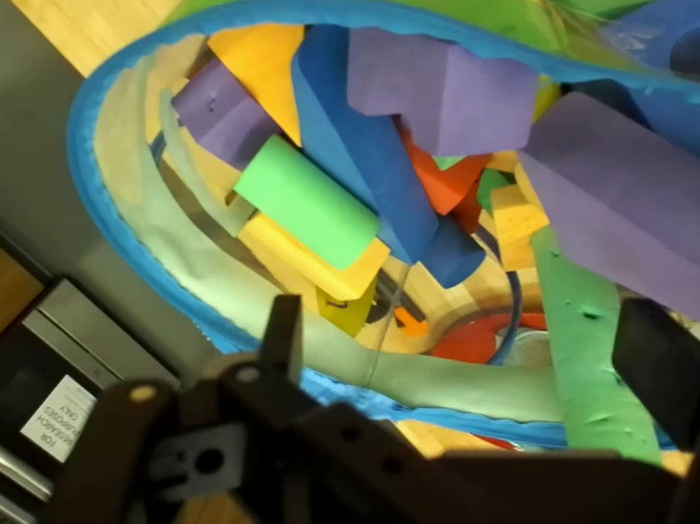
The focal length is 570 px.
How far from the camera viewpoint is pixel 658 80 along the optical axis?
0.161m

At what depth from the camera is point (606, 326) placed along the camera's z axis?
0.280 m

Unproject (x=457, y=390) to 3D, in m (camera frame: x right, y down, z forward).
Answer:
(0.062, 0.073, 0.328)

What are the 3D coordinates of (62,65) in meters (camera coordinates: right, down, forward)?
(-0.916, -0.630, 1.836)

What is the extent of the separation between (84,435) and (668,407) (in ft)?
0.407

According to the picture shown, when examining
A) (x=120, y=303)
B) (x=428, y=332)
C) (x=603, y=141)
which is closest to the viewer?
(x=603, y=141)

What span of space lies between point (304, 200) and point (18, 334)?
2410 mm

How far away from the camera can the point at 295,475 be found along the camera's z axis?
93 millimetres

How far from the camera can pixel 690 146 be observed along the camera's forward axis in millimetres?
232

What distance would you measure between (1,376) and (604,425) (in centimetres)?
246.6

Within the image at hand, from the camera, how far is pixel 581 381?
0.276 m

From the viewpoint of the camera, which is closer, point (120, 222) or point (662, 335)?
point (662, 335)

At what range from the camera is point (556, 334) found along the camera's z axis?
296mm

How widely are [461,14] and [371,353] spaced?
22.4 cm

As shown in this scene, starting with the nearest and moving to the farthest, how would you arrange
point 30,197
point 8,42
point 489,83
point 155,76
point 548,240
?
1. point 489,83
2. point 155,76
3. point 548,240
4. point 8,42
5. point 30,197

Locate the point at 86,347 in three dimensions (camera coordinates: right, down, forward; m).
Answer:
(-1.127, 0.365, 2.472)

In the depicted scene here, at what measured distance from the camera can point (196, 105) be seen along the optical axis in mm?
296

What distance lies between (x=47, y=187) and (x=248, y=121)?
2239 mm

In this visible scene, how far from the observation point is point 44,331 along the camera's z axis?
2.380 m

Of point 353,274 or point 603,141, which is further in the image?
point 353,274

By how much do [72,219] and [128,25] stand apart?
200.6 centimetres

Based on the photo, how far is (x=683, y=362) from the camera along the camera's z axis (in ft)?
0.420

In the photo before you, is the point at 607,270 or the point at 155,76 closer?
the point at 607,270
